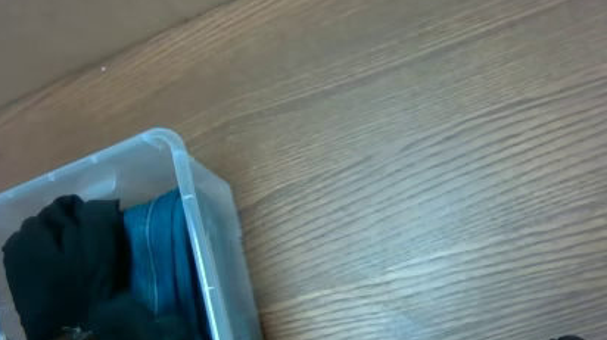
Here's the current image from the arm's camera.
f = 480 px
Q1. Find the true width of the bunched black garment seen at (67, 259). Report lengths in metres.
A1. 0.125

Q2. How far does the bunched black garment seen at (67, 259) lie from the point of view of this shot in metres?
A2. 0.451

